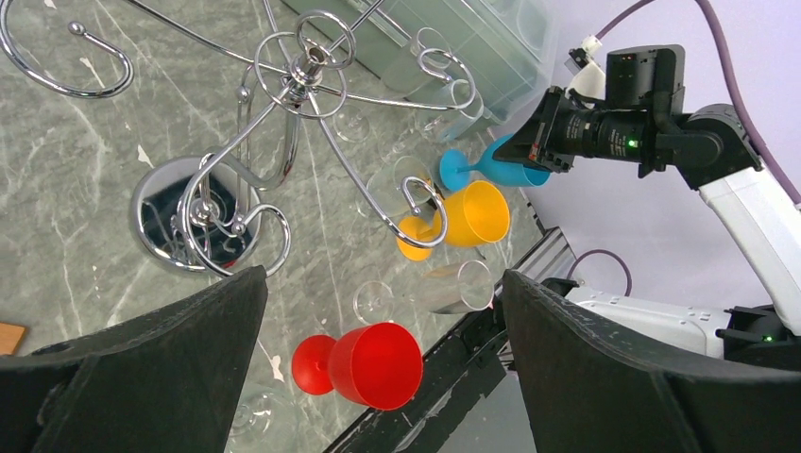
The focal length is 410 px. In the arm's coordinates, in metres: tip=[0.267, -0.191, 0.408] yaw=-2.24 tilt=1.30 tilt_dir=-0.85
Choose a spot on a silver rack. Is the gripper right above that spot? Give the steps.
Silver rack: pixel (195, 219)
Spot straight below the gripper: (197, 344)
Error right in the image ≈ -0.028 m
Error up in the image ≈ 0.134 m
Image right, in the arm's axes = (cos(yaw), sin(yaw)) = (cos(-2.24), sin(-2.24)) = (-0.620, -0.784)
Image up, in the arm's axes = (-sin(yaw), cos(yaw)) = (0.784, -0.620)
Move = error right × image right + error up × image up = -0.028 × (-0.620, -0.784) + 0.134 × (0.784, -0.620) = (0.122, -0.061) m
Target = tip + move = (0.267, -0.191) + (0.122, -0.061) = (0.389, -0.252) m
Distance to move = √(0.122² + (-0.061)²) = 0.136 m
Lined up (within 0.02 m)? 0.136 ≥ 0.02, so no
